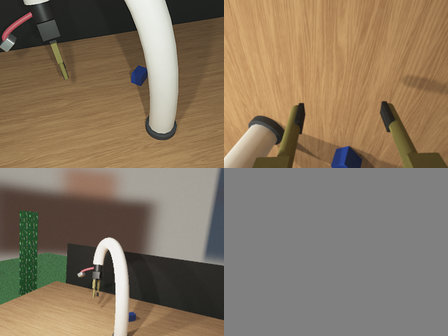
**Question:** How far is the spot at pixel (318, 28) from me, looking through this camera, in mm? Tell me briefly.
**Answer:** 241 mm from the camera.

**Question:** Is the spot at pixel (392, 93) or the block at (346, 158) the nearer one? Tell me briefly.
**Answer:** That would be the spot at pixel (392, 93).

**Question:** depth from camera for the spot at pixel (366, 57)
Use mm. Tell me briefly.
**Answer:** Approximately 245 mm.

**Question:** Determine whether the spot at pixel (250, 45) is positioned at a distance of less than 440 mm from the camera.
**Answer:** Yes.

